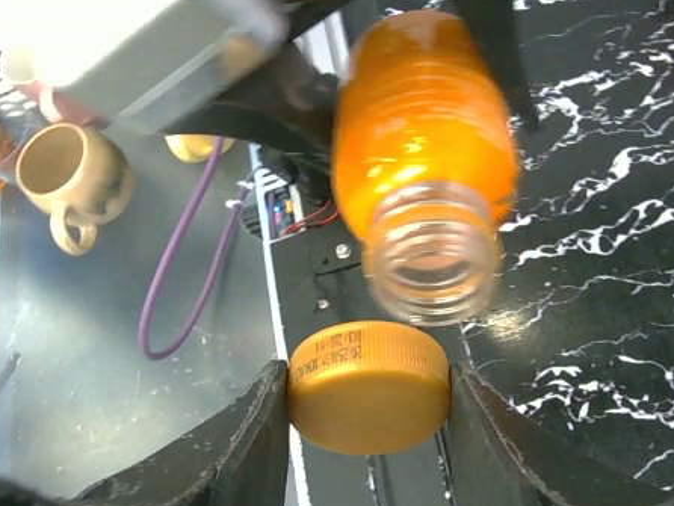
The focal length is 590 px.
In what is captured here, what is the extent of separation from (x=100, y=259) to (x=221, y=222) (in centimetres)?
15.0

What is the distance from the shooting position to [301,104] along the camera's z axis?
0.221 metres

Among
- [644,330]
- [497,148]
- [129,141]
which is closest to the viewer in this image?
[497,148]

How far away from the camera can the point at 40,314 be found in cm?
67.3

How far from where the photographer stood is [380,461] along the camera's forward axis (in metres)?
0.489

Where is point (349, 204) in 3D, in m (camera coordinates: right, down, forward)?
(0.004, -0.016, 0.197)

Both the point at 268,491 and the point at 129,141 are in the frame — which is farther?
the point at 129,141

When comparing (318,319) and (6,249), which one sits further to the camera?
(6,249)

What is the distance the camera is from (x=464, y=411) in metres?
0.108

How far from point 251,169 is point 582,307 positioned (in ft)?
1.201

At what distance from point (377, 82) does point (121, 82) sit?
106 millimetres

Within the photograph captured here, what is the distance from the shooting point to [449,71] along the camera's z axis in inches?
7.69

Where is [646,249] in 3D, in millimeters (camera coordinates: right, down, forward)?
(261, -3, 483)

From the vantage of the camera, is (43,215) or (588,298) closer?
(588,298)

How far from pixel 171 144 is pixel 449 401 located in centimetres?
53.5

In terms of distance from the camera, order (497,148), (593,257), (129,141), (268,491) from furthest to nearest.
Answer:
(129,141), (593,257), (497,148), (268,491)

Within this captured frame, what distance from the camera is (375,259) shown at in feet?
0.574

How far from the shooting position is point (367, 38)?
228mm

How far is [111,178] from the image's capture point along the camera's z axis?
0.634m

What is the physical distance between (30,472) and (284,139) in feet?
1.800

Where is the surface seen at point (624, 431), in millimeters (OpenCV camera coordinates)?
(224, 138, 436)

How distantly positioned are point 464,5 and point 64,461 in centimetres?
58.9

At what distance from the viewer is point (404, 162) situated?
179mm
